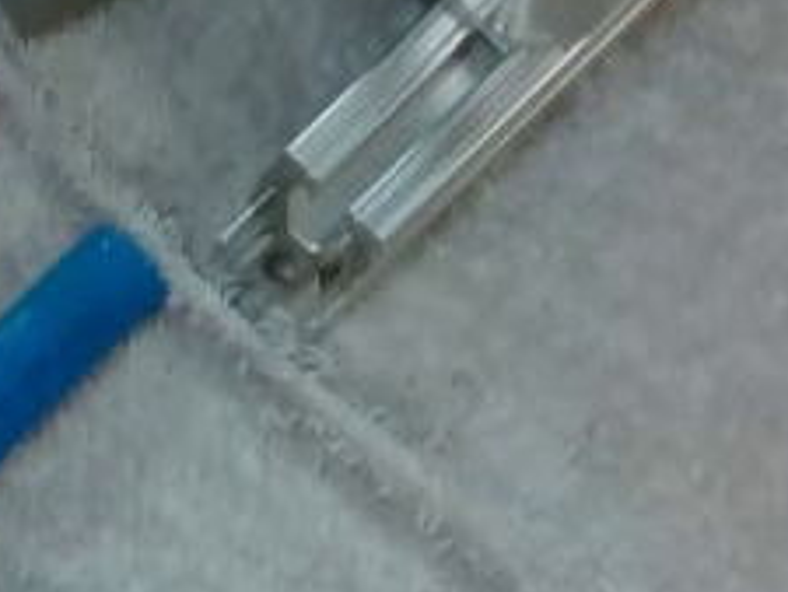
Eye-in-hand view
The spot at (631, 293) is 0.0 inches above the table.
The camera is 14.8 inches above the table.
